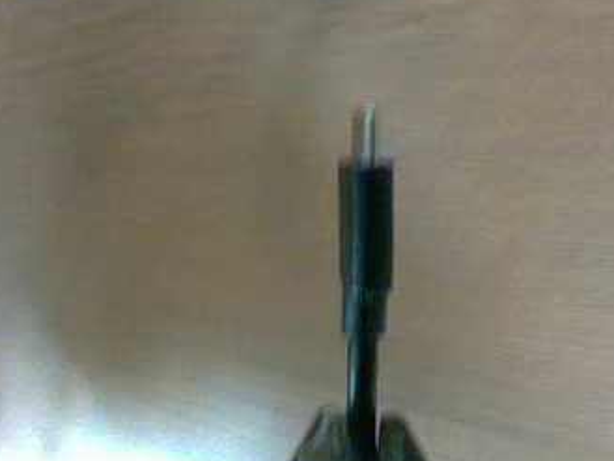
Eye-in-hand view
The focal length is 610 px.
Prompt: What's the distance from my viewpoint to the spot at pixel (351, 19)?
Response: Roughly 209 mm

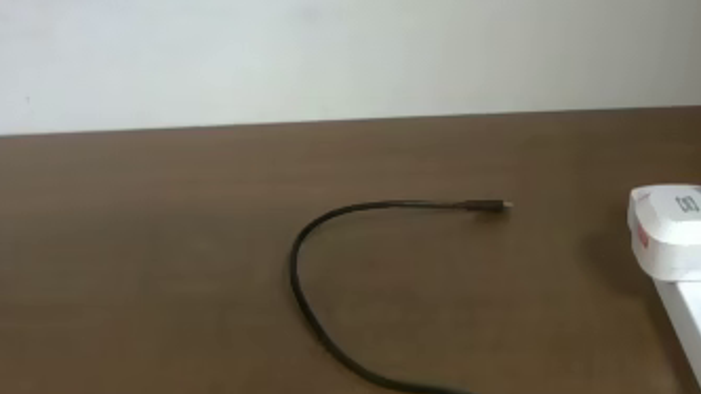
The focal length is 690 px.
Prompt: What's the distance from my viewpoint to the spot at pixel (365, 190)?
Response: Roughly 514 mm

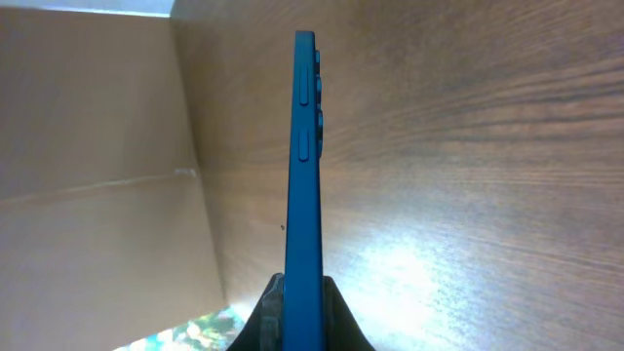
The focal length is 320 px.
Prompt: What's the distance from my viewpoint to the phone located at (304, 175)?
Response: Roughly 99 mm

